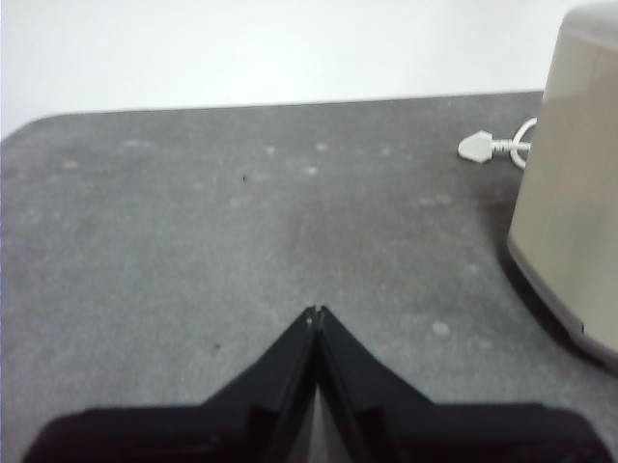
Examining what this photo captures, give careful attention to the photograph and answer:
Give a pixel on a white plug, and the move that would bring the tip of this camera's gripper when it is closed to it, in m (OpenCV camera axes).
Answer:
(476,147), offset (0.182, -0.123, 0.366)

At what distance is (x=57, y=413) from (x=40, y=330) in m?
0.076

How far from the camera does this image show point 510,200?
422mm

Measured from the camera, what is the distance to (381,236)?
0.375 meters

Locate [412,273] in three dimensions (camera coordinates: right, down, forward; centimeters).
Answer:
(7.3, 3.2, 33.3)

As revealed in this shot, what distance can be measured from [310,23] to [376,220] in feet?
1.330

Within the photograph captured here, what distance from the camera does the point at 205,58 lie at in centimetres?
67.2

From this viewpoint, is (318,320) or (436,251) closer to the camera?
(318,320)

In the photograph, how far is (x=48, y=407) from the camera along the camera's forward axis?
24.2 centimetres

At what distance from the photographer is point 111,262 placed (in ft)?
1.159

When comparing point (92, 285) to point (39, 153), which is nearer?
point (92, 285)

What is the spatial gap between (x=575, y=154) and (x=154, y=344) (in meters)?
0.272

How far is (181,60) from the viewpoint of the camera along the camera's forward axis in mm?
671

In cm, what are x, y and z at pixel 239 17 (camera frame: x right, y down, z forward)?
(-11.2, -31.6, 64.8)

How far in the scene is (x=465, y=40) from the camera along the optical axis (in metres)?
0.697

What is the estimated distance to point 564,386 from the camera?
24.6 centimetres

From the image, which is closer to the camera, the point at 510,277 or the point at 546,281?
the point at 546,281
